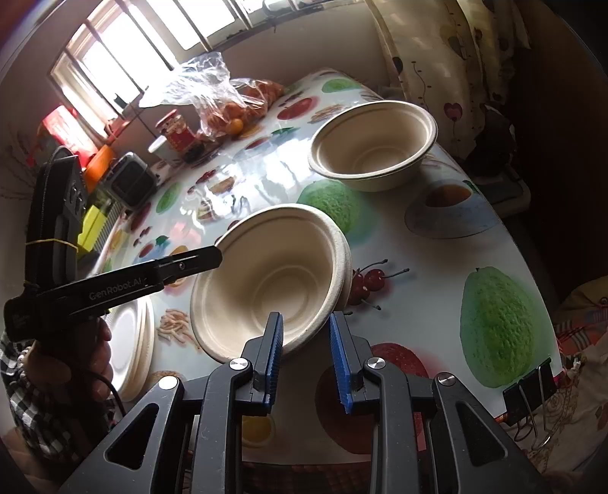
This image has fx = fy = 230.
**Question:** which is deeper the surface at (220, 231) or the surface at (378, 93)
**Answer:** surface at (378, 93)

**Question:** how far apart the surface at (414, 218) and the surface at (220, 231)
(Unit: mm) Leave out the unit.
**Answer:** 233

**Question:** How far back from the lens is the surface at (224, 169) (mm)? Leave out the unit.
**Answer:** 384

